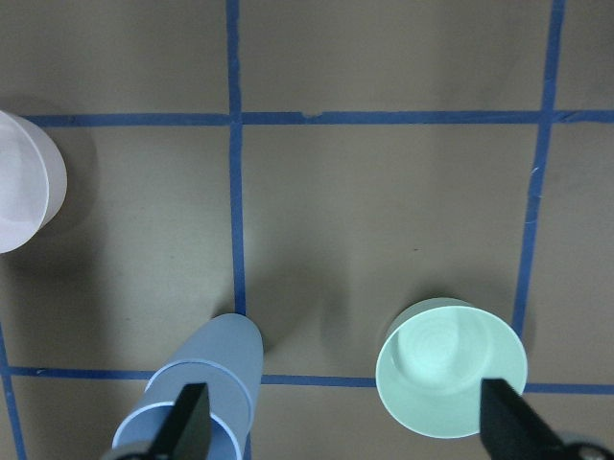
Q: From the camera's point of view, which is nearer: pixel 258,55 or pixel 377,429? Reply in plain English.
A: Comparing pixel 258,55 with pixel 377,429, the nearer to the camera is pixel 258,55.
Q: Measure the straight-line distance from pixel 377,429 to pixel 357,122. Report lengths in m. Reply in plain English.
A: The 3D distance between pixel 377,429 and pixel 357,122 comes to 0.286 meters.
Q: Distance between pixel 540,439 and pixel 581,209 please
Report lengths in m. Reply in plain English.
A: The real-world distance between pixel 540,439 and pixel 581,209 is approximately 0.308 meters.
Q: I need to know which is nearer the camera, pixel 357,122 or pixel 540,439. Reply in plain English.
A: Of pixel 357,122 and pixel 540,439, the camera is closer to pixel 540,439.
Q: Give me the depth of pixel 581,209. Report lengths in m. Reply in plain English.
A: Pixel 581,209 has a depth from the camera of 0.362 meters.
